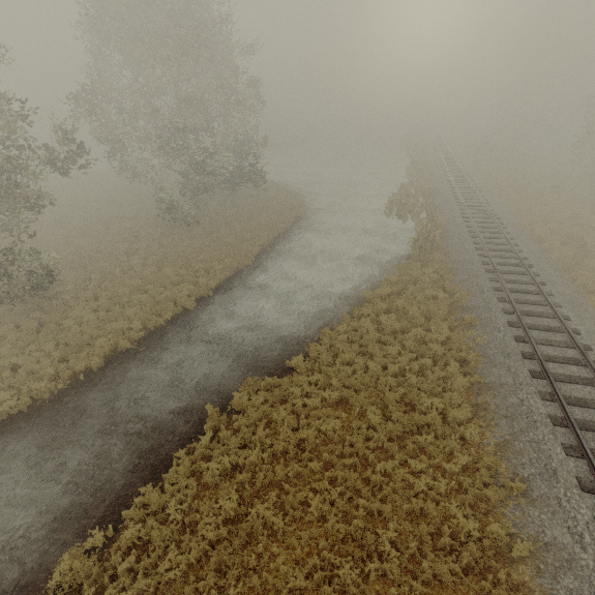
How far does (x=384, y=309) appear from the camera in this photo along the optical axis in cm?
1616

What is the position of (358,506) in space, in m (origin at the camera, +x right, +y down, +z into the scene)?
(1.62, 5.62, 8.87)

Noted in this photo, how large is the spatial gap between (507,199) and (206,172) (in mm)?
26226

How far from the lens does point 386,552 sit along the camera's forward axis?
25.3ft

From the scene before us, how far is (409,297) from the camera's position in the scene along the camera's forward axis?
17.2m

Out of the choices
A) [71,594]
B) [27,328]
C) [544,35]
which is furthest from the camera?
[544,35]

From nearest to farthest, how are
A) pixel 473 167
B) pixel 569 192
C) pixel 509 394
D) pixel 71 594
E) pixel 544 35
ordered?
pixel 71 594 < pixel 509 394 < pixel 569 192 < pixel 473 167 < pixel 544 35

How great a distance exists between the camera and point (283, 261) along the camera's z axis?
22.2 meters

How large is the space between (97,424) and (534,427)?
14.2 metres

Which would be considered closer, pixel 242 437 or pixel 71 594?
pixel 71 594

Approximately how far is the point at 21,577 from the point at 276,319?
11.9 m

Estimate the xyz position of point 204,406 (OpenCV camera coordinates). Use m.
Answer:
(-3.43, 3.98, 11.94)

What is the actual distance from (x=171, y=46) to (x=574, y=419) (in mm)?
26846

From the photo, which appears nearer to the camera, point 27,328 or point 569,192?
point 27,328

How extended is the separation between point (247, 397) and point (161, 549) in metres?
5.00

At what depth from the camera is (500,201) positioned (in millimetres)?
29069

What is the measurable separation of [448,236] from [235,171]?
17161 mm

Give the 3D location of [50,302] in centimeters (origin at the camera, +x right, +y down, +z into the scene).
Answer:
(-1337, 28, 1738)

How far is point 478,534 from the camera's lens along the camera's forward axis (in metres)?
7.83

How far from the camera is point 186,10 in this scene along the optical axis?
72.7ft

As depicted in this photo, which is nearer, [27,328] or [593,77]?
[27,328]

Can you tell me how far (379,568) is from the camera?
7.53 meters
